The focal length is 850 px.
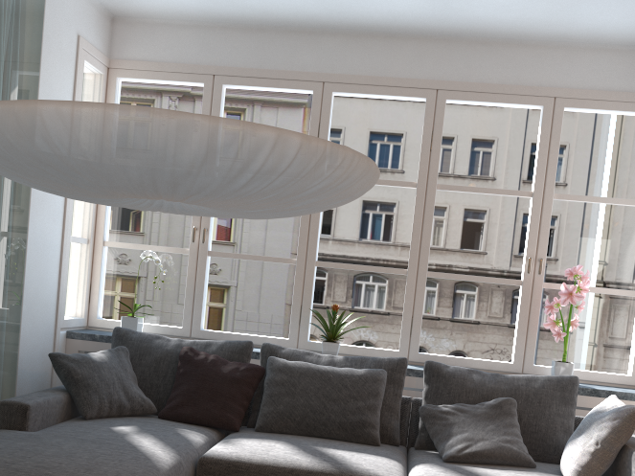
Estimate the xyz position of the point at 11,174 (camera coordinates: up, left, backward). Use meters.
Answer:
(0.20, 0.99, -2.75)

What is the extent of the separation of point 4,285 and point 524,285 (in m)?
2.97

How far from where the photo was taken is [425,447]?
439 centimetres

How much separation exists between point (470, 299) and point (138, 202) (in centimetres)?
5625

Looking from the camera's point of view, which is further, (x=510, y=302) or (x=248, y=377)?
(x=510, y=302)

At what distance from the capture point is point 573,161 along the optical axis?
5686 centimetres

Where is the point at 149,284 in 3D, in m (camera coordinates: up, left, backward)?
(-3.53, 12.68, -63.78)

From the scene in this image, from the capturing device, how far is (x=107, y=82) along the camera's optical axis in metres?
5.51

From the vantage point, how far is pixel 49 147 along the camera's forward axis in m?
2.42

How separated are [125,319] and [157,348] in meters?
0.53

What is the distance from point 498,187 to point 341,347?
5473 cm

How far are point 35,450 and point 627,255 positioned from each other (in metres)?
53.1

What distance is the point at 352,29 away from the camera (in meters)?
5.32

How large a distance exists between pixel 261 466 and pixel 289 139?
184cm

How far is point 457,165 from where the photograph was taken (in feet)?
196

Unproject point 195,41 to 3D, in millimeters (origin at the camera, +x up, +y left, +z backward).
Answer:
(1213, 762, -5463)

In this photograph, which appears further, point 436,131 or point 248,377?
point 436,131

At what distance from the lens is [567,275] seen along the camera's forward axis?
4917mm

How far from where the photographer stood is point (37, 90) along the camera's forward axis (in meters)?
4.54

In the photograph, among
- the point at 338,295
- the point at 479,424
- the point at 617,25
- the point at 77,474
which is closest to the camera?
the point at 77,474

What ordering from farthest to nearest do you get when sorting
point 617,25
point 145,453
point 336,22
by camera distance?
point 336,22 → point 617,25 → point 145,453

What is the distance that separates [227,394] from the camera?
174 inches

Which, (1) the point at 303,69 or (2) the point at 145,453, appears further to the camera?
(1) the point at 303,69
